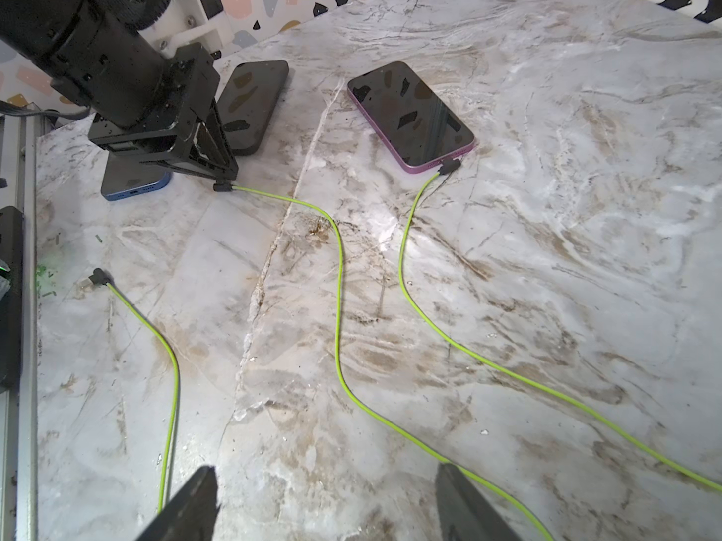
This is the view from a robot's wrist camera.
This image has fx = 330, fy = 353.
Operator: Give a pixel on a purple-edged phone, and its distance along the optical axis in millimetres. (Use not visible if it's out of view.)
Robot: (412, 114), 327mm
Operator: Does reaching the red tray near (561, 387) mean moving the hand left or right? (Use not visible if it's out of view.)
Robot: not visible
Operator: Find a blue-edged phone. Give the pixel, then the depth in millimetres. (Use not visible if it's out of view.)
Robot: (136, 181), 339mm
